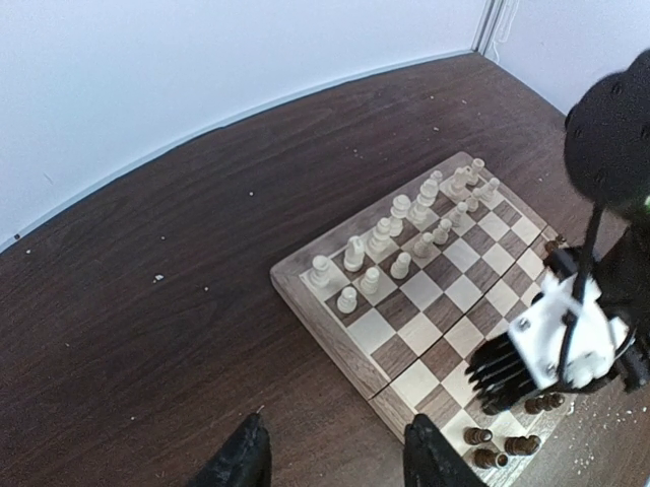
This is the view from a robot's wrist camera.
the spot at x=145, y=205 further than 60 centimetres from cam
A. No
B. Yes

A

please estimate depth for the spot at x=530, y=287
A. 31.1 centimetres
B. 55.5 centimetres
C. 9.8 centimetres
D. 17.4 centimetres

A

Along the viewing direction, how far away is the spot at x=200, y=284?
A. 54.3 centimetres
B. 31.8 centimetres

B

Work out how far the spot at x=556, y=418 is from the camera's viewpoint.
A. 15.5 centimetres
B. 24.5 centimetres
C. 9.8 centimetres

B

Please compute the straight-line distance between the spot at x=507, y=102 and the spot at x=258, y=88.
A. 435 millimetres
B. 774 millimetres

A

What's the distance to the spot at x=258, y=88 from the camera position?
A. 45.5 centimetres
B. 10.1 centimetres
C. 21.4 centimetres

A

